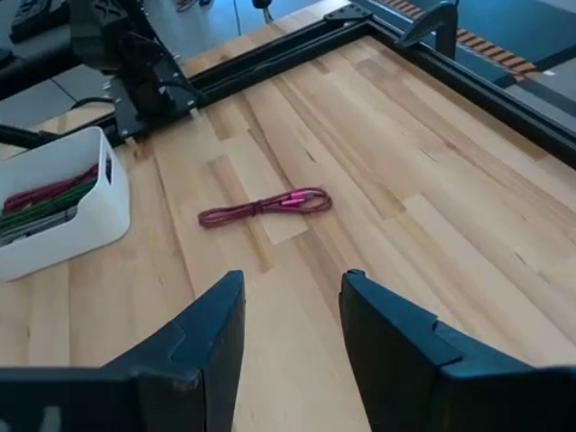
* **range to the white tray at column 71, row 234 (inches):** 16.7
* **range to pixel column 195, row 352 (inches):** 2.4
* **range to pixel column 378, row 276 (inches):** 14.3
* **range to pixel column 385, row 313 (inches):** 3.1
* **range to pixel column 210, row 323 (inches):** 2.8
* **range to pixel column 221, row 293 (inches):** 3.4
